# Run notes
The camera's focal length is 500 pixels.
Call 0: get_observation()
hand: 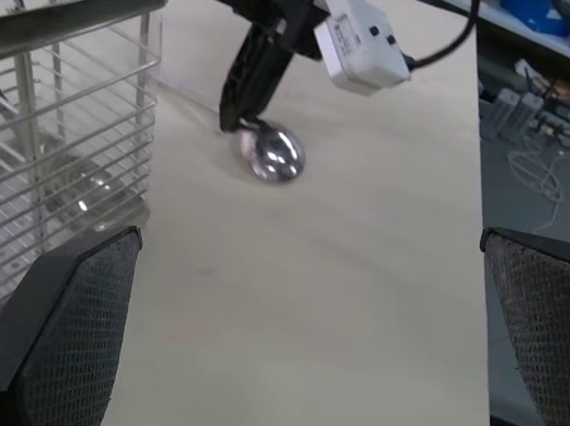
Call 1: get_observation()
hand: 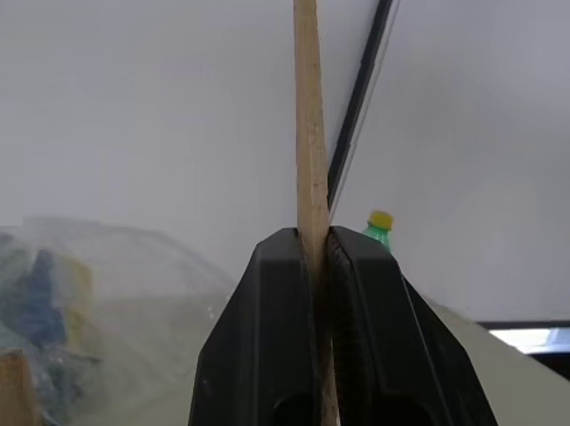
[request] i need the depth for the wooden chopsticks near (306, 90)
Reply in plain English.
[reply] Maybe 10.0 cm.
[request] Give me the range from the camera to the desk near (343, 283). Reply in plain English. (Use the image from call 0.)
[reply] It's roughly 28.3 cm from the lens.
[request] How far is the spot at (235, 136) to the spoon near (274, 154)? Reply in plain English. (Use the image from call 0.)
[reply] About 3.5 cm apart.
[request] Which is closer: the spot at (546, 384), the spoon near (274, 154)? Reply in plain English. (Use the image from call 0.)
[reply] The spot at (546, 384) is in front.
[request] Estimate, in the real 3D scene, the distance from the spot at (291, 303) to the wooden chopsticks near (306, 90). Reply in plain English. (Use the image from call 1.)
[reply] My estimate is 4.8 cm.
